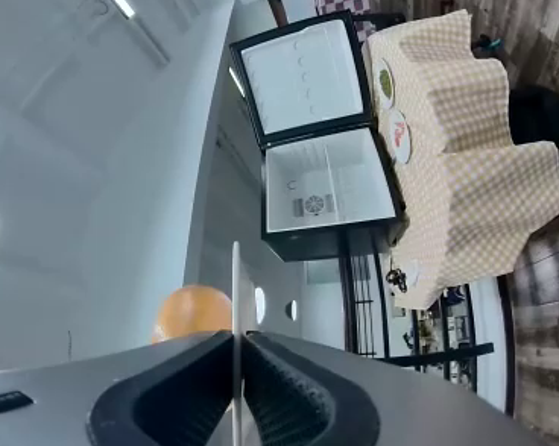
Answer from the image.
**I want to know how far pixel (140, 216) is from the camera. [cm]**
198.1 cm

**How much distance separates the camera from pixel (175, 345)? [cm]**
8.2 cm

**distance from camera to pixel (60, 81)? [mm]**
1599 mm

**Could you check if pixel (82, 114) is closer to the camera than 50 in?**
no

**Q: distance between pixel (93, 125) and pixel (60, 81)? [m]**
0.668 m

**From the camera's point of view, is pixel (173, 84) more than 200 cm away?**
yes

